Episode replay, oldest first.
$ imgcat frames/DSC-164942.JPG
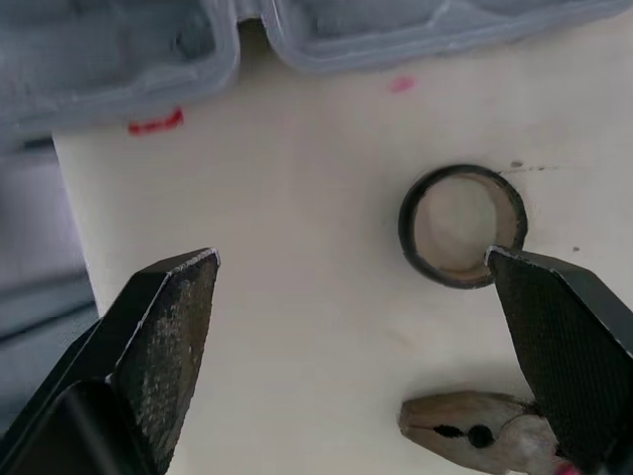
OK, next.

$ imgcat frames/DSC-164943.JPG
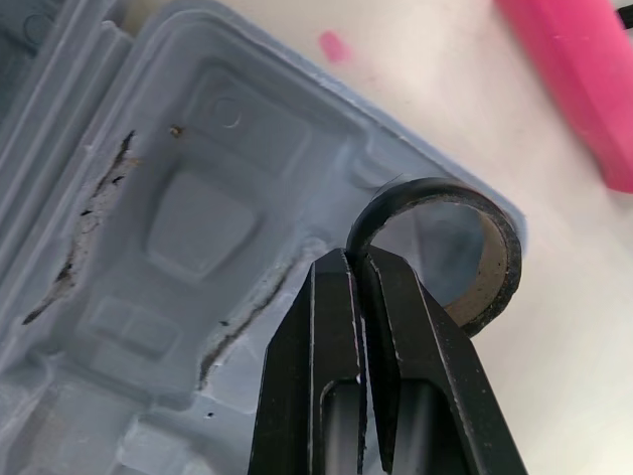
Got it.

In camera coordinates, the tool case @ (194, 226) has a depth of 11 cm.
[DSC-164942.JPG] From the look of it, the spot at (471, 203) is 13 cm from the camera.
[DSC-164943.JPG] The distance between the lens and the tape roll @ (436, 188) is 9 cm.
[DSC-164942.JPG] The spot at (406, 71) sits 13 cm from the camera.
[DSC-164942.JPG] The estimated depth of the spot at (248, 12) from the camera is 11 cm.
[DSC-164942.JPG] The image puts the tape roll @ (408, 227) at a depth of 13 cm.
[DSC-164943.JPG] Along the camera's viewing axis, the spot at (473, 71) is 11 cm out.
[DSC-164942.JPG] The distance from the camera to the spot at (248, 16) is 11 cm.
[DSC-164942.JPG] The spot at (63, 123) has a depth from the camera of 11 cm.
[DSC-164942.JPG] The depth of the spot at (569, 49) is 13 cm.
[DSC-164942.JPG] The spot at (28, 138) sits 11 cm from the camera.
